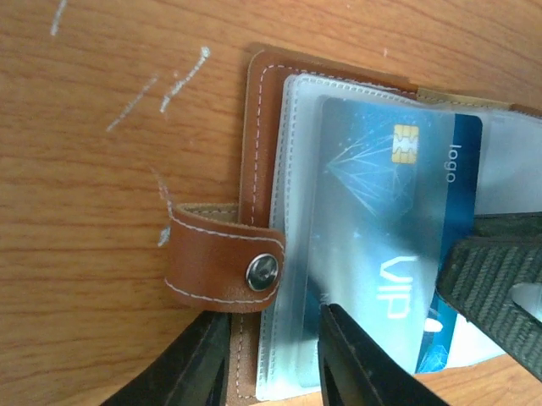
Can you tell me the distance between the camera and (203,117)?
0.285 feet

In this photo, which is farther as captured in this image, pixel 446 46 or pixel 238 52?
pixel 446 46

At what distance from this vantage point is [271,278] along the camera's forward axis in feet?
0.265

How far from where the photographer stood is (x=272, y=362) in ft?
0.315

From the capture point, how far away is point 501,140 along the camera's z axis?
0.112 meters

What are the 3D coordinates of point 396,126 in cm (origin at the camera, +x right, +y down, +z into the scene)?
(3.6, -2.2, 9.3)

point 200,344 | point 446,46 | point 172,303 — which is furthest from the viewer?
point 446,46

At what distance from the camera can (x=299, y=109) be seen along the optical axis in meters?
0.086

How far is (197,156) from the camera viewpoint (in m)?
0.088

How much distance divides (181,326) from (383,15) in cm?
11.2

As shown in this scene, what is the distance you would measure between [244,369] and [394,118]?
0.282 feet

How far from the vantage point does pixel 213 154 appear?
0.293 feet

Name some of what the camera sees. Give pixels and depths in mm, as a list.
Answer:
- blue credit card [381, 220]: 97 mm

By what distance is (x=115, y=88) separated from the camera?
0.257ft

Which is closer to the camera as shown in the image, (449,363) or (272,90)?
(272,90)

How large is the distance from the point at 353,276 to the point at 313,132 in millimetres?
43

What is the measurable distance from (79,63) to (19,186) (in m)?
0.031

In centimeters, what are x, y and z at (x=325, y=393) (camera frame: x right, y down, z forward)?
(1.5, 5.1, 8.8)
